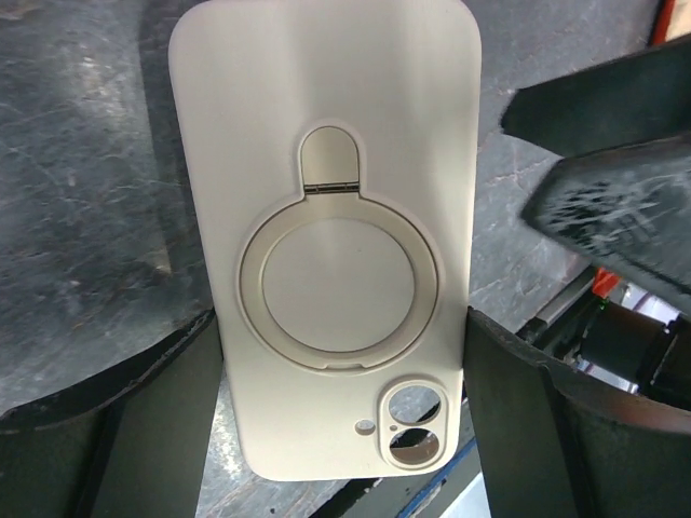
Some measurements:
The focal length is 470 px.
Which is closer to the camera if you compare point 495,103 and point 436,209?
point 436,209
what depth is point 97,444 at
Use inches. Just the number.
2.7
How far back from the lens is point 125,113 in inches? Just the number.
4.7
Quick one: depth of point 555,112 in inches? Just the number.
5.6
camera distance: point 105,336 less than point 568,263? (yes/no)
yes
need distance point 555,112 to point 97,444
Use inches. Just the number.
5.7
